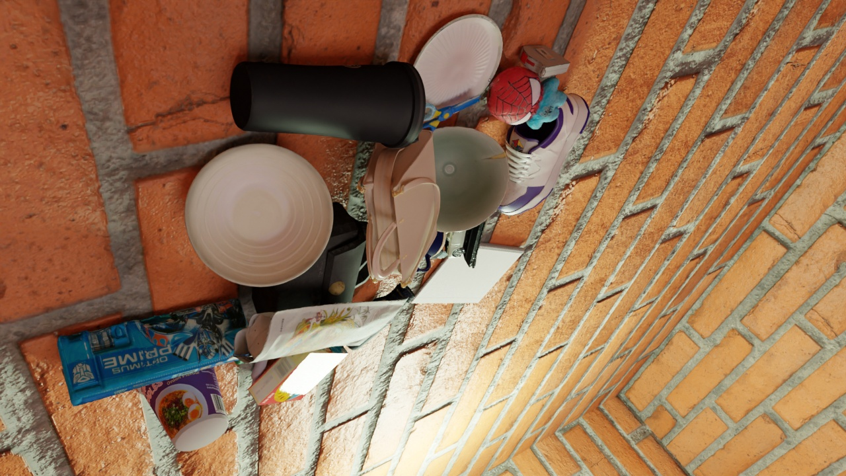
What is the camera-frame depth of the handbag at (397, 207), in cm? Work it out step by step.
Edges: (396, 148), (404, 286)
True size parallel to the image plane ≈ 18.9 cm
Size in pixels = √((404 − 396)² + (286 − 148)²) = 138 px
Focal length ≈ 610 px
Distance from the camera = focal length × true size ÷ size in pixels = 610 × 18.9 ÷ 138 = 83.5 cm
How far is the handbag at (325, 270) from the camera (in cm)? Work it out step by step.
Edges: (352, 217), (259, 312)
True size parallel to the image plane ≈ 20.3 cm
Size in pixels = √((352 − 259)² + (312 − 217)²) = 133 px
Distance from the camera = focal length × true size ÷ size in pixels = 610 × 20.3 ÷ 133 = 93.1 cm
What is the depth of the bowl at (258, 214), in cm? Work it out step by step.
Edges: (184, 214), (332, 214)
True size parallel to the image plane ≈ 18.7 cm
Size in pixels = 332 − 184 = 148 px
Distance from the camera = focal length × true size ÷ size in pixels = 610 × 18.7 ÷ 148 = 77.1 cm
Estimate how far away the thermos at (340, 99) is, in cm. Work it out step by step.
Edges: (230, 104), (425, 104)
True size parallel to the image plane ≈ 22.8 cm
Size in pixels = 425 − 230 = 195 px
Distance from the camera = focal length × true size ÷ size in pixels = 610 × 22.8 ÷ 195 = 71.3 cm
